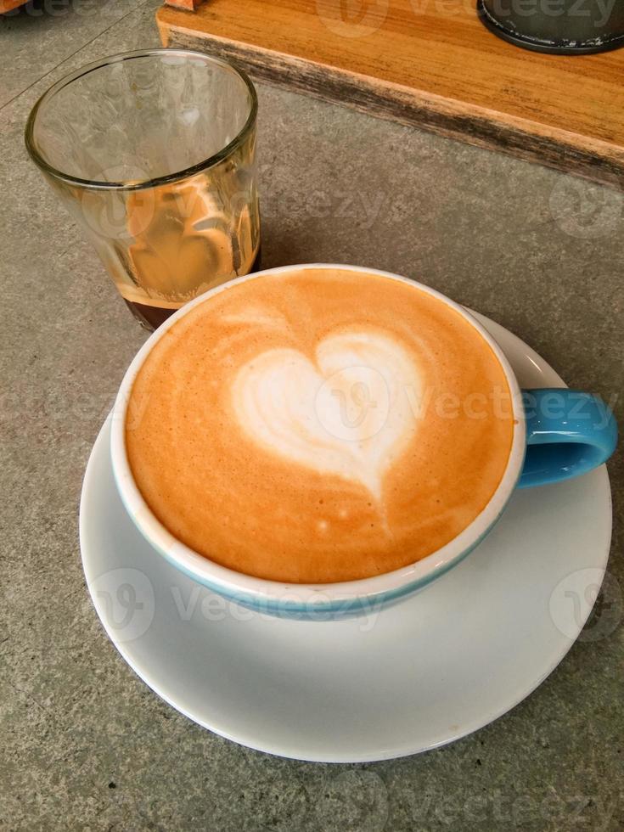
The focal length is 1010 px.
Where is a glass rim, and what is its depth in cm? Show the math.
Pixel: (156, 179)
Endpoints: (25, 140), (256, 106)
Apparent size = sqrt((256 - 25)^2 + (140 - 106)^2) = 233 px
Physical size ≈ 7.1 cm
Depth = focal length * physical size / apparent size = 1010 * 7.1 / 233 = 30.8 cm
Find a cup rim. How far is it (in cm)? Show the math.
Pixel: (304, 589)
Endpoints: (117, 487), (514, 484)
Apparent size = sqrt((514 - 117)^2 + (487 - 484)^2) = 397 px
Physical size ≈ 9.4 cm
Depth = focal length * physical size / apparent size = 1010 * 9.4 / 397 = 23.9 cm
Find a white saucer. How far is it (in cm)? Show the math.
Pixel: (360, 660)
Endpoints: (122, 655), (593, 596)
Apparent size = sqrt((593 - 122)^2 + (655 - 596)^2) = 475 px
Physical size ≈ 12.1 cm
Depth = focal length * physical size / apparent size = 1010 * 12.1 / 475 = 25.7 cm
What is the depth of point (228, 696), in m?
0.249
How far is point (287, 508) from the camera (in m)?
0.250
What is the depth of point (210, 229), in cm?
33.5
